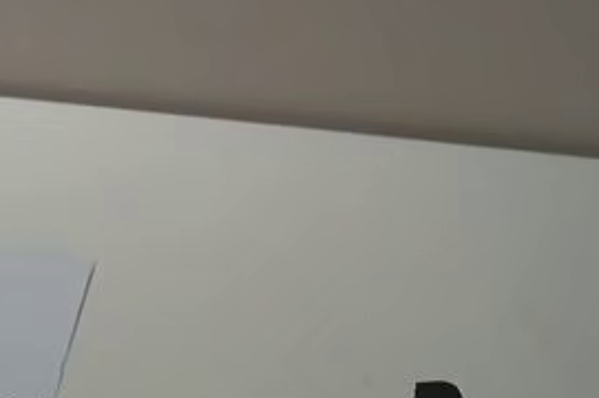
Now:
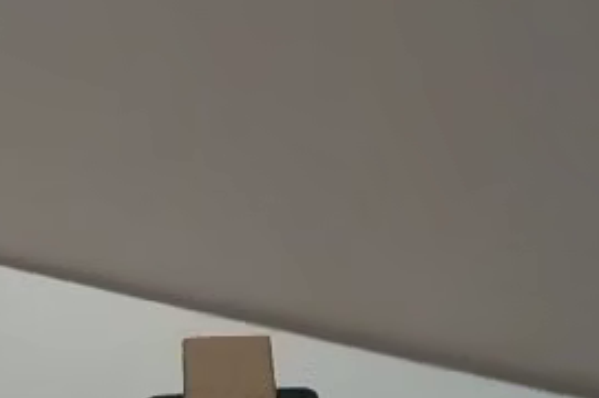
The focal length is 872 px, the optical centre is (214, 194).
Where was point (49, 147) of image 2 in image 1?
out of view
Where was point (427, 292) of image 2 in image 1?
[166, 46]
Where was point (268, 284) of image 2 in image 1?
[20, 55]
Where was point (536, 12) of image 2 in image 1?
out of view
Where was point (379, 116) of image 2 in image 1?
out of view
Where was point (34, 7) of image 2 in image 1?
out of view
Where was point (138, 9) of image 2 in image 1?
out of view
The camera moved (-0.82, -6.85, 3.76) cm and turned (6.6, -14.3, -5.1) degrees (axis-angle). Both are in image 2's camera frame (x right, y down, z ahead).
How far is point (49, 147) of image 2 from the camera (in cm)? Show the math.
In image 1: out of view, so can't triangulate
Estimated depth ≈ 45.0 cm
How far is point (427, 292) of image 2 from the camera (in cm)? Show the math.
In image 1: (166, 46)
Lens distortion: small
With the camera's turn undone = (166, 46) rotated by (-6.6, 14.3, 5.1) degrees = (394, 152)
Disparity in y = 152 - 292 = -140 px
Pixels from centre = 152 - 194 = -42 px
Depth = (focal length * move down - pixels from centre * move ahead) / disparity = (872 * (-6.85) - (-42) * 3.76) / (-140) = (-5973.2 - (-157.92)) / (-140) = -5815.28 / (-140) = 41.5 cm
